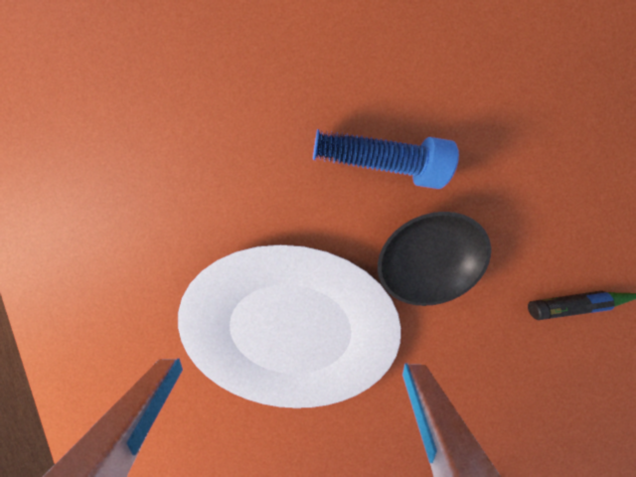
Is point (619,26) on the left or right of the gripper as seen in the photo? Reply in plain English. Point (619,26) is positioned to the gripper's right.
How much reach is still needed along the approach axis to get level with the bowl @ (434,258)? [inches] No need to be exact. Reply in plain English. The axial distance from the jaws to the bowl @ (434,258) is 5 inches.
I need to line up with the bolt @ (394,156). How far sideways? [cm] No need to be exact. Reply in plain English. The off-center distance of the bolt @ (394,156) from the gripper centerline is 6 centimetres to the right.
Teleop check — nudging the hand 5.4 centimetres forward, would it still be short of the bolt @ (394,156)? Yes
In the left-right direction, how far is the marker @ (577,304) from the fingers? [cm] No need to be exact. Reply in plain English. The sideways correction needed to align the end effector with the marker @ (577,304) is 23 centimetres to the right.
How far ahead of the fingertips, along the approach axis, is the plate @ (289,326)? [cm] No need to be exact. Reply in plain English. Along the gripper's pointing direction, the plate @ (289,326) lies ahead of the fingertips by 13 centimetres.
